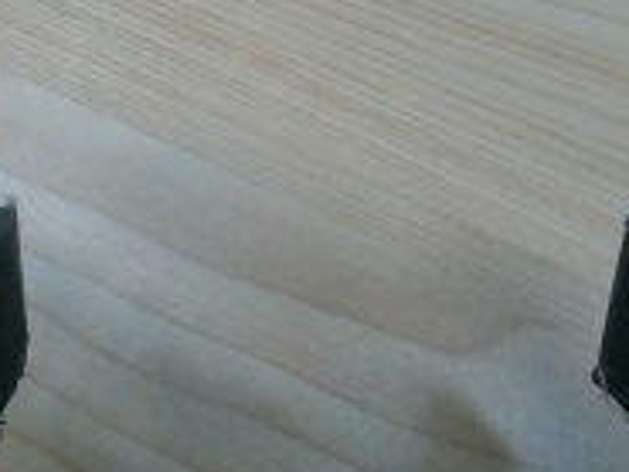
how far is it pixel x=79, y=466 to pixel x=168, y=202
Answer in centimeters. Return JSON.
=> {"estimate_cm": 5}
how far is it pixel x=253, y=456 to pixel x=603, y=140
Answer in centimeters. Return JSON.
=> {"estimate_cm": 9}
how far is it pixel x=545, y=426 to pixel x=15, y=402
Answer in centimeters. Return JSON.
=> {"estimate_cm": 8}
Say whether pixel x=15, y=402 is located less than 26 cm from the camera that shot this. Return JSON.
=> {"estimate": true}
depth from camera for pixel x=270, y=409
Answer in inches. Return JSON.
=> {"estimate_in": 5}
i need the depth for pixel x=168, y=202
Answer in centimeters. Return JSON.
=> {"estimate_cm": 13}
